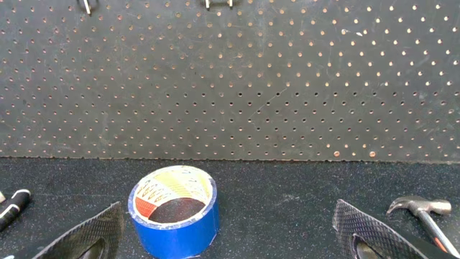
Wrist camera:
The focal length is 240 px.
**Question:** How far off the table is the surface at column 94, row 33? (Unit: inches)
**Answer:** 7.3 in

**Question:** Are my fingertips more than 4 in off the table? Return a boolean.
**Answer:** True

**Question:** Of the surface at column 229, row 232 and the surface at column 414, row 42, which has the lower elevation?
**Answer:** The surface at column 229, row 232

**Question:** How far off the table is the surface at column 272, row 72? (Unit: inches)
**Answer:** 5.1 in

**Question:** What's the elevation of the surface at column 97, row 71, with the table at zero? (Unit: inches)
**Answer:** 5.4 in

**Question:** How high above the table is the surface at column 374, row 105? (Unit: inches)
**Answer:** 3.4 in

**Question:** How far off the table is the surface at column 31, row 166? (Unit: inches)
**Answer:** 0.0 in

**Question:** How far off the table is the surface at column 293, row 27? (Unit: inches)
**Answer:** 7.3 in

